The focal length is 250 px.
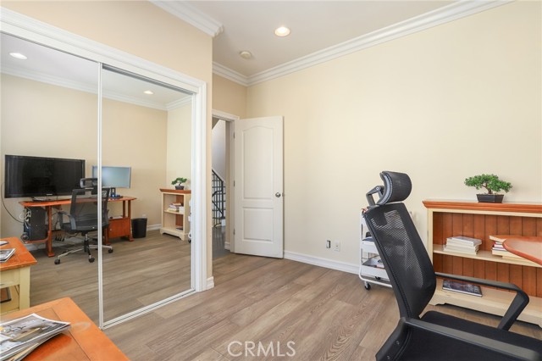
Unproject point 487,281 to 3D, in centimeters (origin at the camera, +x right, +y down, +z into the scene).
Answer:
(106, 50, 121)

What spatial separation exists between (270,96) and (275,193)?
161 cm

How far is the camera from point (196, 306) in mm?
2361

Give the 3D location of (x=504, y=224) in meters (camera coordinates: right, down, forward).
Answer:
(2.21, 0.42, 2.33)

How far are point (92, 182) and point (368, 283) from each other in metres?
2.92

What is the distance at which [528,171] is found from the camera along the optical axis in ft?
7.36

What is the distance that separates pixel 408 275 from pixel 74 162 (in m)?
2.44

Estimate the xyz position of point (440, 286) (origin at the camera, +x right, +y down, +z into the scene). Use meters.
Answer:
(1.69, 1.06, 2.45)

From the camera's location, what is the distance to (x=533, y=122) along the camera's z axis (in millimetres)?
2236

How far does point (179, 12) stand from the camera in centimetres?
251

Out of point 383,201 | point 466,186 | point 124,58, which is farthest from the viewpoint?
point 466,186

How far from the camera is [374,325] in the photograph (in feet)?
6.68

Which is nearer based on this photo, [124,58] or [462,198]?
[124,58]

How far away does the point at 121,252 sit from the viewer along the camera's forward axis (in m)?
2.31

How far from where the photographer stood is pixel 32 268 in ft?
5.68

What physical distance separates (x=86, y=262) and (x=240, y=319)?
138 cm

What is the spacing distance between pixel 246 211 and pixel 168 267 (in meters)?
1.61

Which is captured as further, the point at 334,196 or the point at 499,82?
the point at 334,196

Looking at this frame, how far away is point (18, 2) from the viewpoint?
162 cm

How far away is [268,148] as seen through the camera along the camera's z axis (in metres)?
3.92

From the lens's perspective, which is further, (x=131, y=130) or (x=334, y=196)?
(x=334, y=196)

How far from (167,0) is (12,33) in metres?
1.28

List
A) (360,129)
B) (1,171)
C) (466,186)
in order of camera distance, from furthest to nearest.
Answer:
(360,129), (466,186), (1,171)
